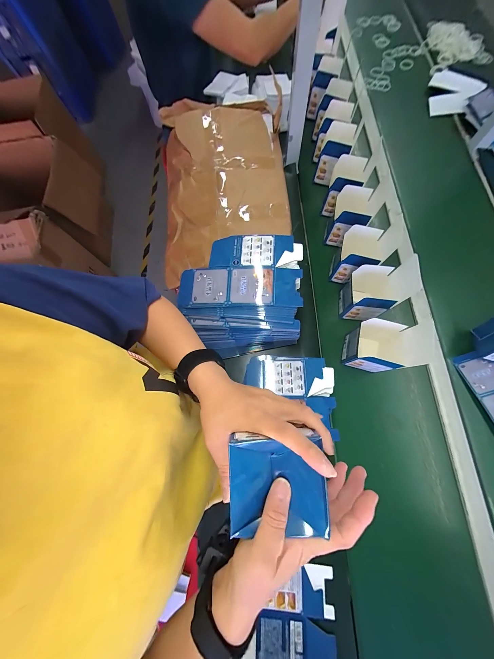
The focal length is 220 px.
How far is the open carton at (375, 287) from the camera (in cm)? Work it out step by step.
Edge pixels: (339, 298), (421, 280)
Physical size ~ 20.3 cm
Size in the image = sqrt((421 - 339)**2 + (298 - 280)**2) = 84 px
Depth = focal length * physical size / size in the image = 220 * 20.3 / 84 = 53.2 cm
